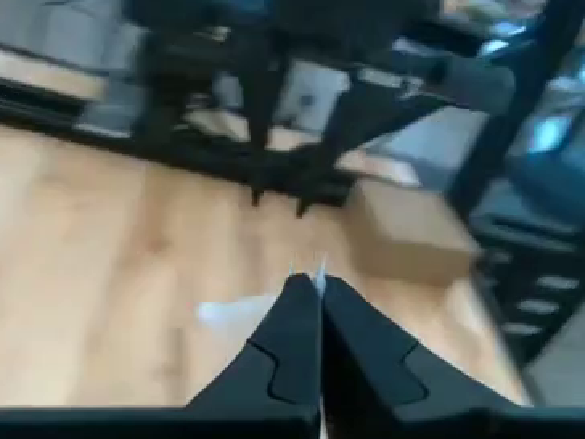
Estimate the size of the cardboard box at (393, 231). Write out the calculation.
Real size: about 13.8 cm
Endpoints: (345, 222), (477, 248)
Size in the image = sqrt((477 - 345)^2 + (248 - 222)^2) = 135 px
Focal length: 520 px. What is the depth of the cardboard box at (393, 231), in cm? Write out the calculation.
Depth = focal length * real size / size in the image = 520 * 13.8 / 135 = 53.2 cm
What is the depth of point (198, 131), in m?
0.619
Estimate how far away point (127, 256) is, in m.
0.443
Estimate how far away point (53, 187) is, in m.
0.490
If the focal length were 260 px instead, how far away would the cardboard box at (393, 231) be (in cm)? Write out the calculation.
Depth = focal length * real size / size in the image = 260 * 13.8 / 135 = 26.6 cm
